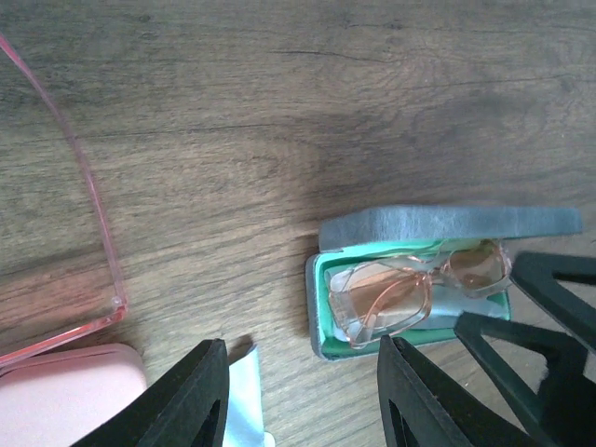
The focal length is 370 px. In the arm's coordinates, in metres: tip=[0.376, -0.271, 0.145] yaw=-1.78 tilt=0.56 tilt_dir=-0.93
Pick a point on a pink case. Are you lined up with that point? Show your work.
Pink case: at (59, 396)
Where the gripper would land: (218, 281)
Gap right in the image ~ -0.078 m
Gap up in the image ~ -0.043 m
Image right, in the arm's axes = (cos(yaw), sin(yaw)) = (cos(-1.78), sin(-1.78)) = (-0.208, -0.978)
Image up, in the arm's axes = (-sin(yaw), cos(yaw)) = (0.978, -0.208)
Move = gap right * image right + gap up * image up = -0.078 * (-0.208, -0.978) + (-0.043) * (0.978, -0.208) = (-0.026, 0.085) m
Goal = tip + move = (0.376, -0.271) + (-0.026, 0.085) = (0.350, -0.186) m
Distance to move = sqrt((-0.026)**2 + 0.085**2) = 0.089 m
Lined up (within 0.02 m)? 0.089 >= 0.02, so no
